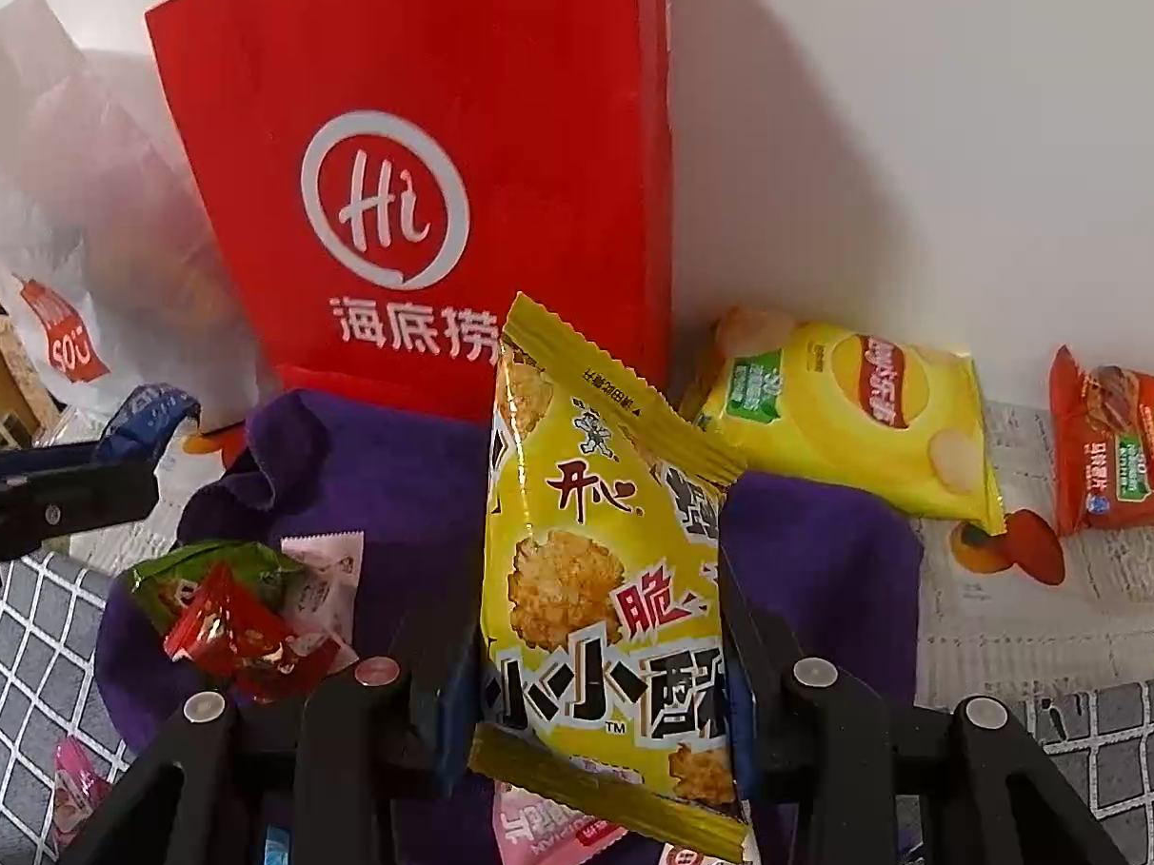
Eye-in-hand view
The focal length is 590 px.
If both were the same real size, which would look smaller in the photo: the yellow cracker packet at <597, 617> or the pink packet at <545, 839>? The pink packet.
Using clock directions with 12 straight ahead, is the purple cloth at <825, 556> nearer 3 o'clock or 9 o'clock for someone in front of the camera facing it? 9 o'clock.
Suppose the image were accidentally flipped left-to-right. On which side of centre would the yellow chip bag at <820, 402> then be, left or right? Left.
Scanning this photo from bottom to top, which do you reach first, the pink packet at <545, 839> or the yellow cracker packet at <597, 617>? The pink packet.
